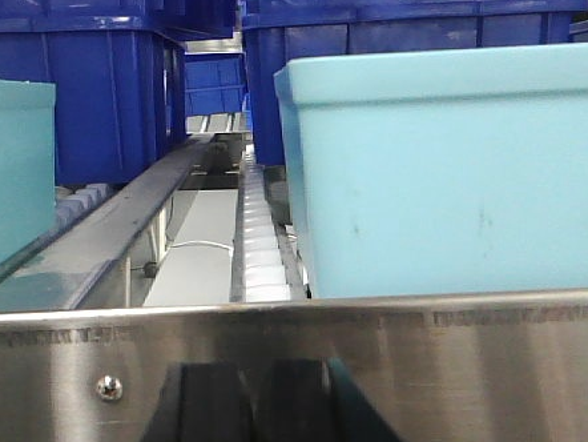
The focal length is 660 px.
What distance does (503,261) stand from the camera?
0.282 metres

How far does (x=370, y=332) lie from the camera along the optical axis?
0.249 m

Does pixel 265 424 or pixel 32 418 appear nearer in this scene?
pixel 265 424

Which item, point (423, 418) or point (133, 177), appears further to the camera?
point (133, 177)

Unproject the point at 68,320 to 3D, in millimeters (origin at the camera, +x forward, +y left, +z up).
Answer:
(236, 82, -36)

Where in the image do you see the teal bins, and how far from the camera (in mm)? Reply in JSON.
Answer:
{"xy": [476, 185], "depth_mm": 279}

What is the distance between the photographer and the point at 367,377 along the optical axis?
24.6 centimetres

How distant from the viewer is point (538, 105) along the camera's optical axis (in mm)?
277

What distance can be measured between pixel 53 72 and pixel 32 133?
0.780ft

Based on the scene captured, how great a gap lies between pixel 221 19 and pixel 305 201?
761 mm

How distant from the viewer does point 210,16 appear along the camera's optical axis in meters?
0.943

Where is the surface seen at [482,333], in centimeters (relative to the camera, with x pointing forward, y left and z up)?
(25.1, -7.0, -4.2)

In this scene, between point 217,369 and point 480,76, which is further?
point 480,76

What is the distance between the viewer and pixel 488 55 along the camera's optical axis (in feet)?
0.851

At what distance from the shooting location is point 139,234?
441mm

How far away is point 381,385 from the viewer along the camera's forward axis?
0.246m

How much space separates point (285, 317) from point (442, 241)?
7.7cm

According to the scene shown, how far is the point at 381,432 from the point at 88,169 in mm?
625
